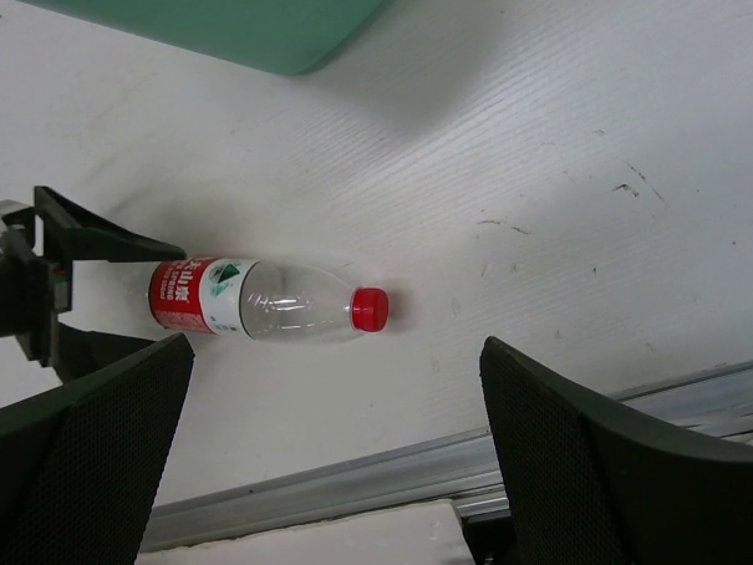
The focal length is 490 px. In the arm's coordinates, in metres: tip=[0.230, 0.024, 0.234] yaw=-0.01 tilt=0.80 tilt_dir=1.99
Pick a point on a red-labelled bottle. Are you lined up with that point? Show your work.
Red-labelled bottle: at (218, 295)
Spot straight below the gripper: (469, 262)
Error right in the image ≈ -0.177 m
Error up in the image ≈ -0.028 m
Image right, in the arm's axes = (cos(yaw), sin(yaw)) = (cos(-0.01), sin(-0.01)) = (1.000, -0.010)
Image up, in the arm's axes = (-sin(yaw), cos(yaw)) = (0.010, 1.000)
Move = error right × image right + error up × image up = -0.177 × (1.000, -0.010) + (-0.028) × (0.010, 1.000) = (-0.177, -0.026) m
Goal = tip + move = (0.230, 0.024) + (-0.177, -0.026) = (0.053, -0.002) m
Distance to move = √((-0.177)² + (-0.026)²) = 0.179 m
Lined up (within 0.02 m)? 0.179 ≥ 0.02, so no
